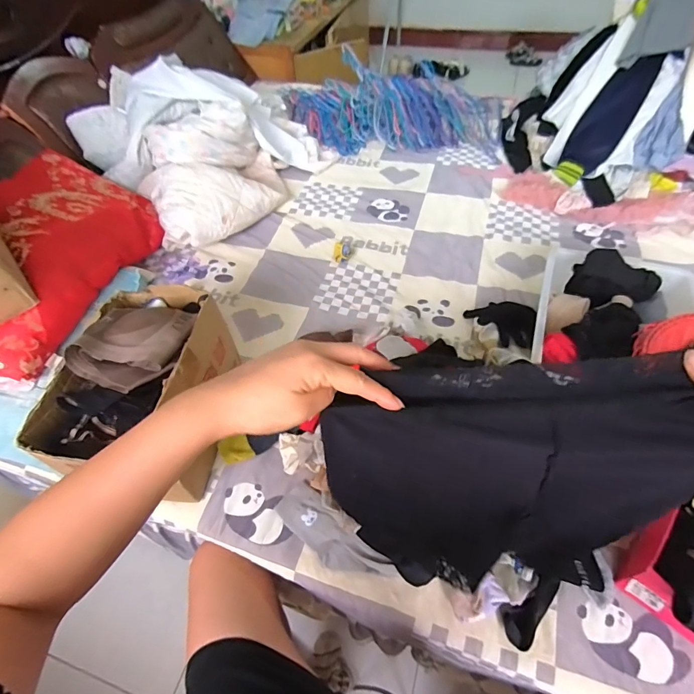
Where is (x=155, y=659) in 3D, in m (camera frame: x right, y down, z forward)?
(-0.461, 0.752, 0.970)

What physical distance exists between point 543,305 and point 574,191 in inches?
19.83

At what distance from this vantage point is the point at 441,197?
1180 mm

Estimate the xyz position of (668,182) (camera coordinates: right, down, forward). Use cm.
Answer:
(80.8, -41.3, 101.2)

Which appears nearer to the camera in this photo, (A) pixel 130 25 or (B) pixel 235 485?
(B) pixel 235 485

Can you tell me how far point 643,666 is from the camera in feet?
1.733

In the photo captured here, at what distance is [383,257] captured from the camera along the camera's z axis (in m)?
1.044

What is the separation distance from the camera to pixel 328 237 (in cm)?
110.2

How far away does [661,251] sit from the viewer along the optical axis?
997mm

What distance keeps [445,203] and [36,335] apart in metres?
1.032

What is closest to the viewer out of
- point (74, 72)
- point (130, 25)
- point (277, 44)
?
point (74, 72)

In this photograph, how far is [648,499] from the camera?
1.051ft

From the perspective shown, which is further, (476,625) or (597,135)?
(597,135)

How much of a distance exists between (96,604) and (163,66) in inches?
52.78

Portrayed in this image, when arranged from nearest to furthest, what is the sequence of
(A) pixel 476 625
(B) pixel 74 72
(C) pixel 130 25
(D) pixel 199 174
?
(A) pixel 476 625, (D) pixel 199 174, (B) pixel 74 72, (C) pixel 130 25

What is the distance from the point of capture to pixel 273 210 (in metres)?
1.172

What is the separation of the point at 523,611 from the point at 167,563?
0.845 metres

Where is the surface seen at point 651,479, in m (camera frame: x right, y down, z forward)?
(0.232, 0.101, 0.307)

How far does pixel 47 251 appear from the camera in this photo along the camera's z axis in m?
0.817

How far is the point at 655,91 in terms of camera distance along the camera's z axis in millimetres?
1038

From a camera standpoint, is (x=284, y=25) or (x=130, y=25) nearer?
(x=130, y=25)

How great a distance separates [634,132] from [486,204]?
399 mm

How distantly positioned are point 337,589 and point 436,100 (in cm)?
147.4
